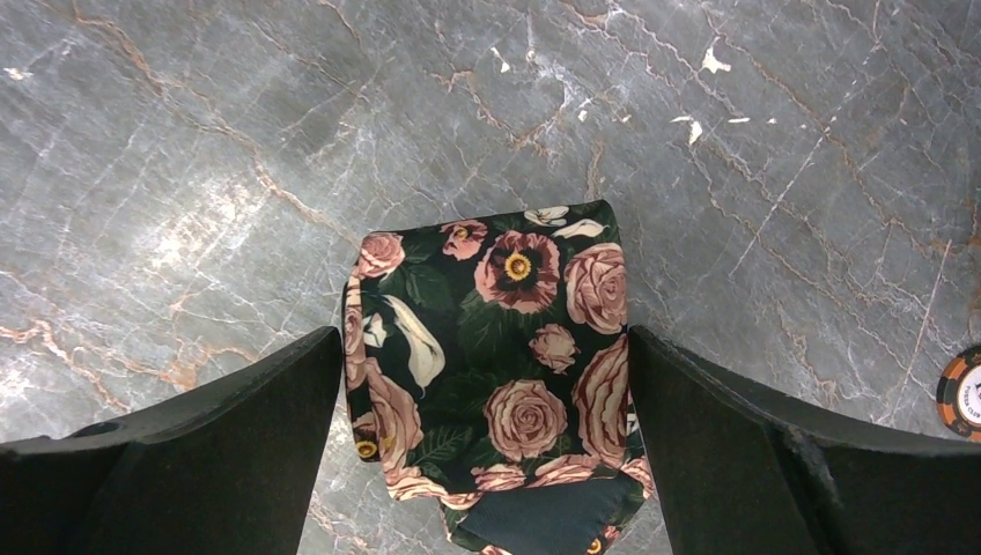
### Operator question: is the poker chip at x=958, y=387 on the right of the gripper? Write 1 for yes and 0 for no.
1

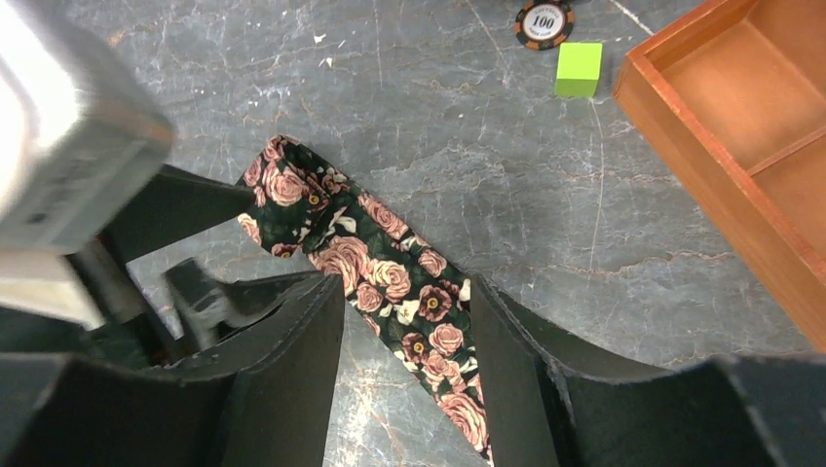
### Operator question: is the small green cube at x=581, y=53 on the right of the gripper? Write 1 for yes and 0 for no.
1

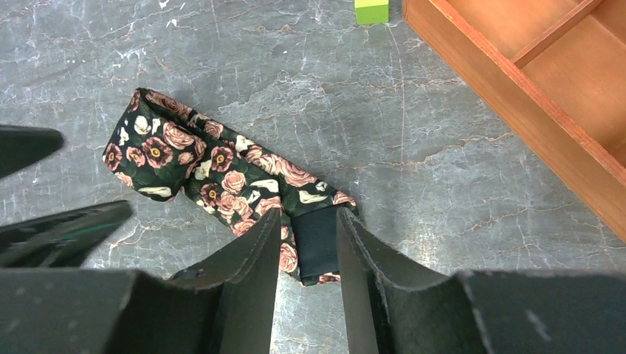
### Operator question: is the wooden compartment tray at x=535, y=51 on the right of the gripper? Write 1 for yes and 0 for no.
1

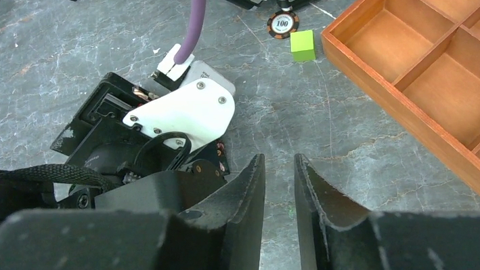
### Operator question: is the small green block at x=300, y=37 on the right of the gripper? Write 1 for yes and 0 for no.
1

